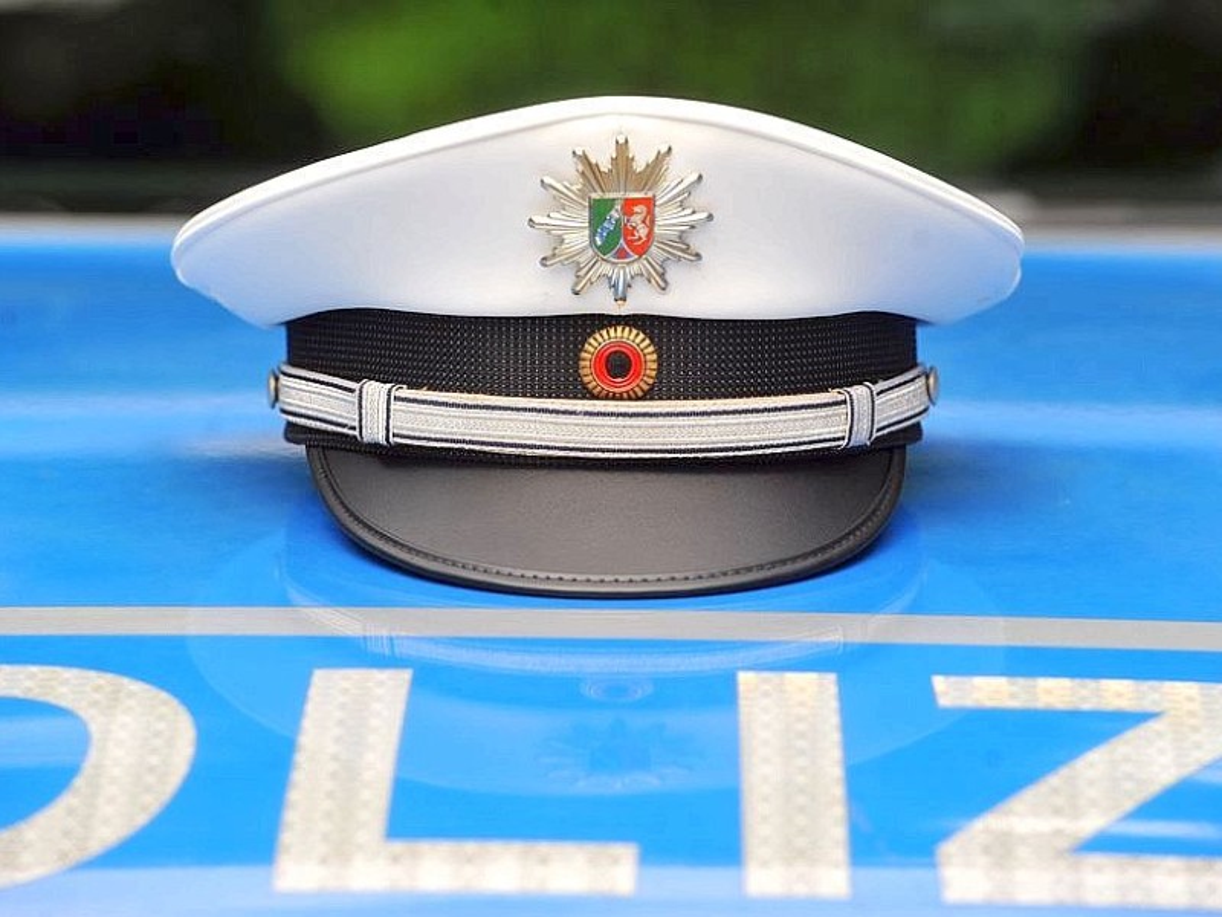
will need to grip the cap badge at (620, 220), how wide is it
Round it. Something like 5 centimeters.
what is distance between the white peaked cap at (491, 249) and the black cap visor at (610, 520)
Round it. Approximately 9 centimeters.
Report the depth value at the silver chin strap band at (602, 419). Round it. Looks like 83 centimeters.
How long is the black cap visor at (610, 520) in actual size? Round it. I make the black cap visor at (610, 520) about 16 centimeters.
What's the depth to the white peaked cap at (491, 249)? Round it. Its depth is about 83 centimeters.
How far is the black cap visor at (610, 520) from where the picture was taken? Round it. 84 centimeters.
